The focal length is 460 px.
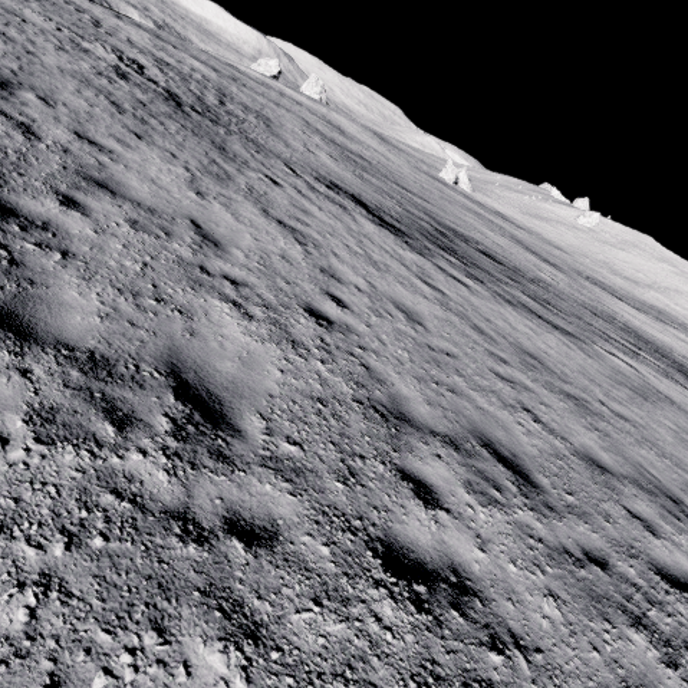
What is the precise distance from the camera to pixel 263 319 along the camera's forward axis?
6228mm

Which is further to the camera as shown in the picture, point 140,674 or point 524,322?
point 524,322

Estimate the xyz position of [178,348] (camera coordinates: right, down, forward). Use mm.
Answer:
(-1675, 23, 4857)

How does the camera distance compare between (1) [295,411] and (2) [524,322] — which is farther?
(2) [524,322]

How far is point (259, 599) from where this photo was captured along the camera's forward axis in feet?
10.2

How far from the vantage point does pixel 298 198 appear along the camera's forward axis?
13.3m

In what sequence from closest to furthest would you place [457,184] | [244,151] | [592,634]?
[592,634]
[244,151]
[457,184]

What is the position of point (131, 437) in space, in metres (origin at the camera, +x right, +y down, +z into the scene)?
(-1.60, 0.69, 3.68)

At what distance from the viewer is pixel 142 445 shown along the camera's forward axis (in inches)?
144

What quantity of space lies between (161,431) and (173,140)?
10.4 meters

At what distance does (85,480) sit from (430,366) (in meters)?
5.42

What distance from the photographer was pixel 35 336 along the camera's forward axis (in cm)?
405

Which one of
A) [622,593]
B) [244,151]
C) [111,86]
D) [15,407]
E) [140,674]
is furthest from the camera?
[244,151]

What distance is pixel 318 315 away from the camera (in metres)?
7.18

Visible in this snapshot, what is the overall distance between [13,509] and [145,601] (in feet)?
3.08

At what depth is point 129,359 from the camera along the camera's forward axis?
438 cm

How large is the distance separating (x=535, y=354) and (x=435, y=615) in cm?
924

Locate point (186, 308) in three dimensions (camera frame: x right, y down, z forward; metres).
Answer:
(-1.85, -0.45, 5.56)

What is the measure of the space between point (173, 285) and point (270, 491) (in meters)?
3.17

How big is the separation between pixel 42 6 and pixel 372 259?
19535mm

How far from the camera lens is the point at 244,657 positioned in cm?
279

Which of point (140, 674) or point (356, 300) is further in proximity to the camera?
point (356, 300)

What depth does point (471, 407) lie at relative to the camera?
23.2ft
